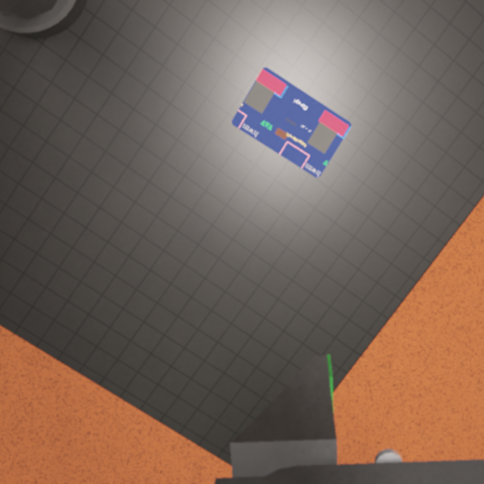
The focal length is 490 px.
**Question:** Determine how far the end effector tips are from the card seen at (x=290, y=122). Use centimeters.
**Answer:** My estimate: 30.2 cm.

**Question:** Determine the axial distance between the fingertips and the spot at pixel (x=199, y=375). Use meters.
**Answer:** Roughly 0.278 m ahead of the tips.

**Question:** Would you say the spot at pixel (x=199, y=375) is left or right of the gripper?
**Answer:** Left, judging by the image.

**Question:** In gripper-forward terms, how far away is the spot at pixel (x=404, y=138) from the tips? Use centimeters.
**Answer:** 29.2 cm in the pointing direction.

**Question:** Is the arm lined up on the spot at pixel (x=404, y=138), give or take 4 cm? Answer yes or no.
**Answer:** No.

